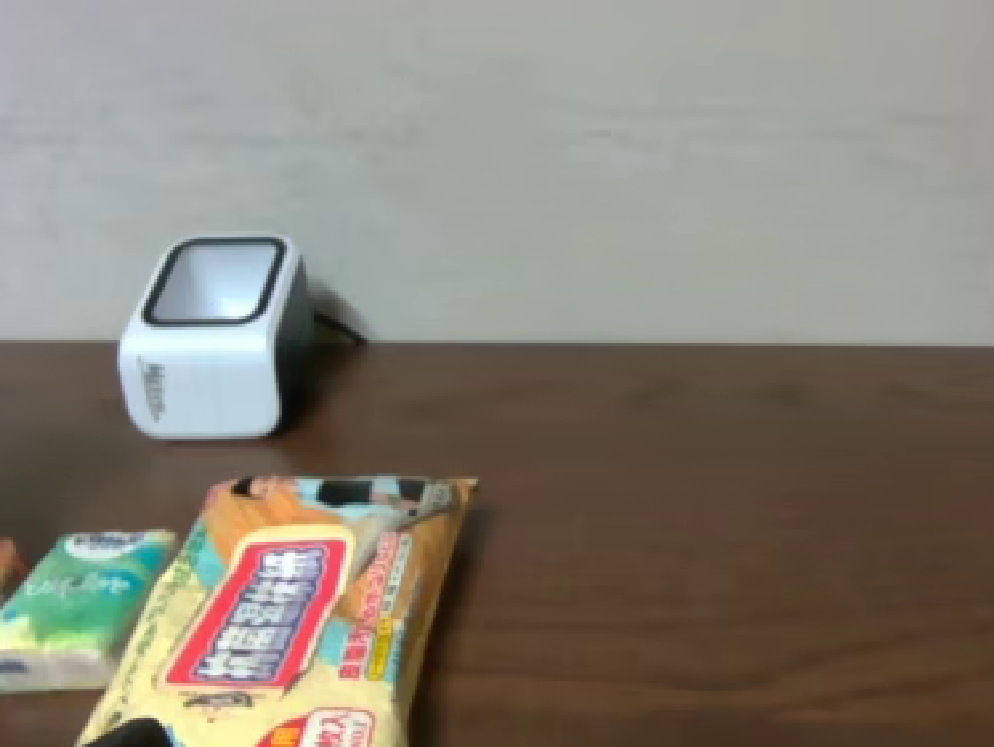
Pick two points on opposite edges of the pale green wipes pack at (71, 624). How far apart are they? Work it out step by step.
Actual size ≈ 7.8 cm
Edges: (16, 689), (152, 529)
Size in pixels = √((152 − 16)² + (689 − 529)²) = 210 px
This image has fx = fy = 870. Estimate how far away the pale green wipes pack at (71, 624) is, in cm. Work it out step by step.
Distance from the camera = focal length × actual size ÷ size in pixels = 870 × 7.8 ÷ 210 = 32.3 cm
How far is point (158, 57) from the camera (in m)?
0.530
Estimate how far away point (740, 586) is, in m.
0.381
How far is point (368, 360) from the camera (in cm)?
59.3
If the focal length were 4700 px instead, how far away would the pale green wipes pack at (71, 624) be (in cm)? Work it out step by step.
Distance from the camera = focal length × actual size ÷ size in pixels = 4700 × 7.8 ÷ 210 = 174.6 cm
